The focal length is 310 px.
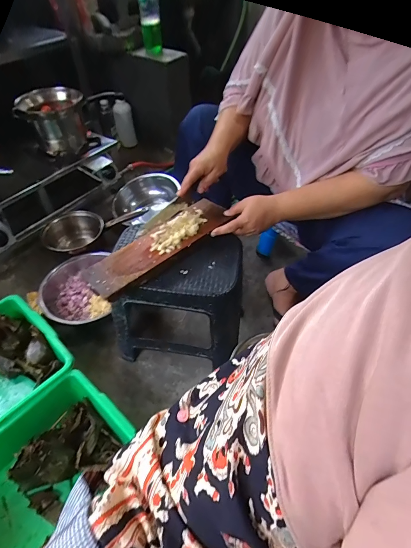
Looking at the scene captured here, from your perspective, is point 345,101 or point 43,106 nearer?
point 345,101

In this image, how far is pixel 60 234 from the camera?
3.306 feet

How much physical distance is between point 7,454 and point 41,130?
0.953m

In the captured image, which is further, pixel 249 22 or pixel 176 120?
pixel 249 22

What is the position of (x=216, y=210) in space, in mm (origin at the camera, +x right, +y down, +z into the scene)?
(24, -142, 691)

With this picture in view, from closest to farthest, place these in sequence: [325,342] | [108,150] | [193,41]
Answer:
[325,342] → [108,150] → [193,41]

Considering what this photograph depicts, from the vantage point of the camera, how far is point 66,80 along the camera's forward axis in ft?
4.184

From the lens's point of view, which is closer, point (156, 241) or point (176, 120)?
point (156, 241)

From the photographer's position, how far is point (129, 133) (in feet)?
4.928

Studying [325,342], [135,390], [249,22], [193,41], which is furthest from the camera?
[193,41]

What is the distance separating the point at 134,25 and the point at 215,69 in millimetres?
681

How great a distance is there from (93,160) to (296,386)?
3.729ft

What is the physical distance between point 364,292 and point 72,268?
0.998m

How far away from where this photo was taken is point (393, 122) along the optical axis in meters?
0.555

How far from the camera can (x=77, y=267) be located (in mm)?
1012

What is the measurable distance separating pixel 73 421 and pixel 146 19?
1.406m

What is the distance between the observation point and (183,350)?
74.6 centimetres

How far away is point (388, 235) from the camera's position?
23.11 inches

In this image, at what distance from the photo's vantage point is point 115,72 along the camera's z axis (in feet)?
4.380

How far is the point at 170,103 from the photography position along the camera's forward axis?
50.23 inches

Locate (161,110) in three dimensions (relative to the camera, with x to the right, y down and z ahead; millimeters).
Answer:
(-189, -708, 1334)

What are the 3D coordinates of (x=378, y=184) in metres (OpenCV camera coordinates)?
(0.332, -0.172, 0.594)

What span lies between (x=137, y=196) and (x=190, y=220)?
22.06 inches
